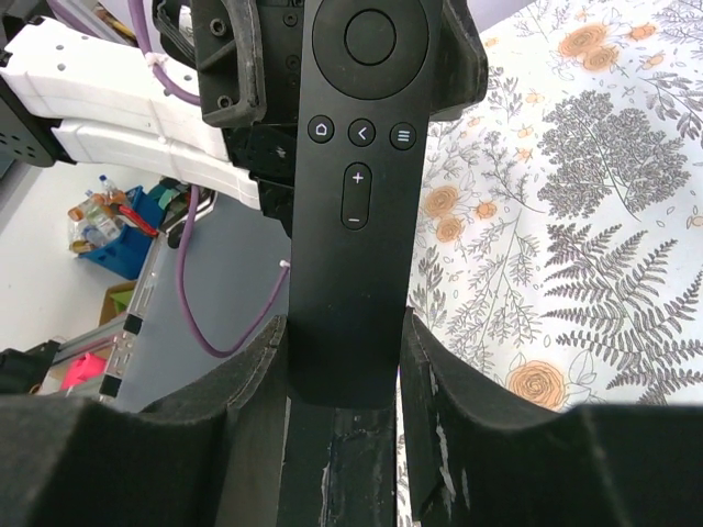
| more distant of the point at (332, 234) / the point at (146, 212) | point at (146, 212) |
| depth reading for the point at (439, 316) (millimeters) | 378 |
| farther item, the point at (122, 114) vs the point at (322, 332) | point at (122, 114) |
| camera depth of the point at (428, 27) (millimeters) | 119 |
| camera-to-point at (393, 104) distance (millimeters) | 123 |
